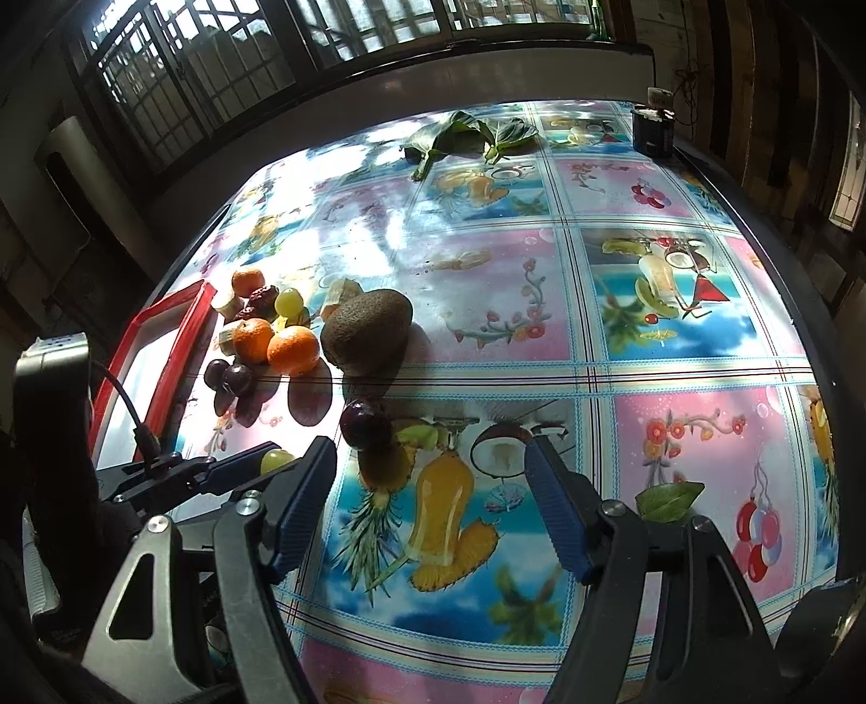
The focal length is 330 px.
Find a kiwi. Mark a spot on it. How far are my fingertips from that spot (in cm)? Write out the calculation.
Where the fingertips would meet: at (432, 448), depth ~ 12.9 cm
Kiwi: at (365, 331), depth ~ 18.5 cm
Forward = object depth - fingertip depth = 18.5 - 12.9 = 5.6 cm
Right of the fingertips ~ -3.7 cm
Down from the fingertips ~ -5.1 cm
Straight-line distance = sqrt(forward**2 + right**2 + down**2) = sqrt(5.6**2 + (-3.7)**2 + (-5.1)**2) = 8.4 cm
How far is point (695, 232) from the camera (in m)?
0.201
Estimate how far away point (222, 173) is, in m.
1.263
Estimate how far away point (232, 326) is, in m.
0.246
